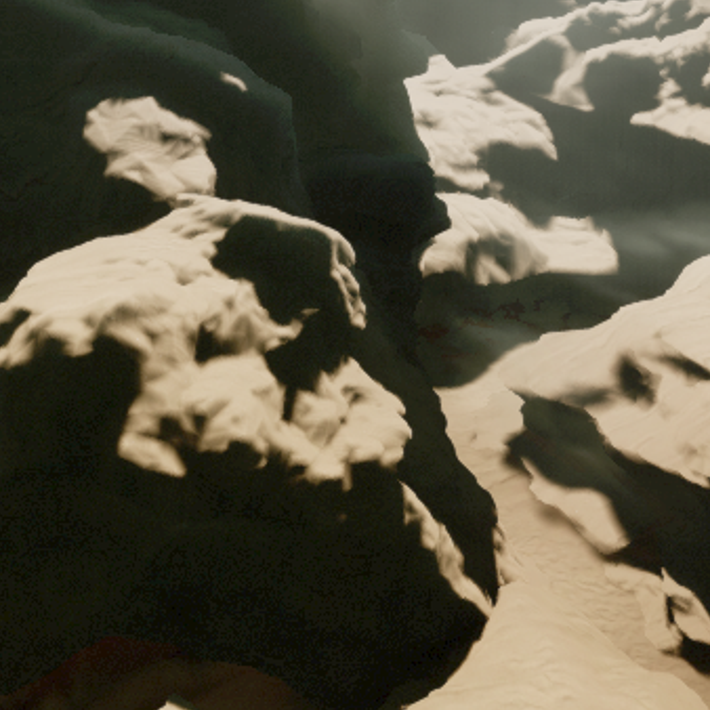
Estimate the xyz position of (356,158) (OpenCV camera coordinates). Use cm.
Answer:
(0, -841, 2787)

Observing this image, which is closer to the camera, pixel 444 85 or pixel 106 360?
pixel 106 360

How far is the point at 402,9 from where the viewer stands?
71.6 meters

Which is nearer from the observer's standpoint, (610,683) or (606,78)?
(610,683)

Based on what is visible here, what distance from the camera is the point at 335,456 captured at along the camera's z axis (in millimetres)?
13062

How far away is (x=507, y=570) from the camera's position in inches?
706

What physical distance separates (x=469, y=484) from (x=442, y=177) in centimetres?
3067

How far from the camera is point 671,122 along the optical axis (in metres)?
45.1

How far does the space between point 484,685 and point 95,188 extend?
14084mm

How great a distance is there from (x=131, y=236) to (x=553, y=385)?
17550 mm

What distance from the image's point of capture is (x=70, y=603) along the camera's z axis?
12.6 metres

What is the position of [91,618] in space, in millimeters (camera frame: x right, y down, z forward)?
(-4952, 4861, 12890)

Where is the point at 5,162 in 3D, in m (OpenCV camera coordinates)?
(-9.87, -5.45, 18.23)

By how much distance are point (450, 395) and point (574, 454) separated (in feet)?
26.4

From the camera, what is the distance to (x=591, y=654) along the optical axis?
47.6 ft

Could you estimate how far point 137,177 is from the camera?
1642 centimetres

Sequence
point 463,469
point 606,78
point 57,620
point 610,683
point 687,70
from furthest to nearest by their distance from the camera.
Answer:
point 606,78, point 687,70, point 463,469, point 610,683, point 57,620

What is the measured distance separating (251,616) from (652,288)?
3799cm

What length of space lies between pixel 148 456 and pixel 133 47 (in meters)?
15.0

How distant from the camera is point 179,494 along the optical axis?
10.6m

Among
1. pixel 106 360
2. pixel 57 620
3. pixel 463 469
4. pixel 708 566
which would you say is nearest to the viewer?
pixel 106 360

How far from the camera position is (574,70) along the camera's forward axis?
53.9m

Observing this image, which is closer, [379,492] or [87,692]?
[379,492]
